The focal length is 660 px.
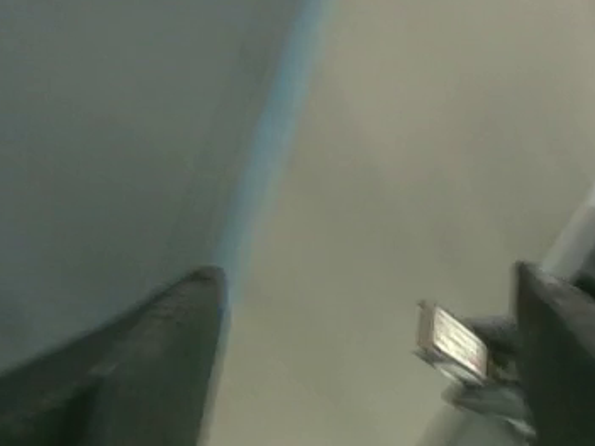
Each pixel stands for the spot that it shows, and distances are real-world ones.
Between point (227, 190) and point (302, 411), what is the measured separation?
0.390ft

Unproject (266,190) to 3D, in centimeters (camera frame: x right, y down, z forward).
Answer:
(-1.3, -1.4, 29.6)

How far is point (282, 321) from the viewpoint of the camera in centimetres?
29.7

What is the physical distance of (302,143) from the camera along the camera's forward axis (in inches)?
12.20

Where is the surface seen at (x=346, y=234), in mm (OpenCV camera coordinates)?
(24, 6, 323)

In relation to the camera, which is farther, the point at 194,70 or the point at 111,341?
the point at 194,70

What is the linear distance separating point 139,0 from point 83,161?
0.187ft

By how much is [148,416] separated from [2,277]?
102 mm

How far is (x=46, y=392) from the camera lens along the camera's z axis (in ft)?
0.27

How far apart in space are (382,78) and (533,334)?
240 millimetres

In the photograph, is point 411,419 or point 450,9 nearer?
point 411,419

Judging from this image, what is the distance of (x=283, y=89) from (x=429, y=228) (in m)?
0.14

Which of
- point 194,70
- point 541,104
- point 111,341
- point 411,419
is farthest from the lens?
point 541,104

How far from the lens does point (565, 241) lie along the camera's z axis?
44.7 cm

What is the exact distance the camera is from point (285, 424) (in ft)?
0.96

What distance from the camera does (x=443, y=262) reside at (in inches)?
14.42

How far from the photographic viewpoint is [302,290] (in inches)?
11.98

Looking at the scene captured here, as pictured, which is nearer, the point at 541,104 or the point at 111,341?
the point at 111,341

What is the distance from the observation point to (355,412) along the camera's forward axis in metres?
0.32

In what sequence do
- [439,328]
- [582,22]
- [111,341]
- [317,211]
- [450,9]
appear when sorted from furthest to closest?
[582,22]
[450,9]
[317,211]
[439,328]
[111,341]

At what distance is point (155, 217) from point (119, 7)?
6.8 centimetres

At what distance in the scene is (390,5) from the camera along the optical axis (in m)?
0.35

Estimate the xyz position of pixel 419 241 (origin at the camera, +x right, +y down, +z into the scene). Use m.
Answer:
(0.066, 0.010, 0.355)
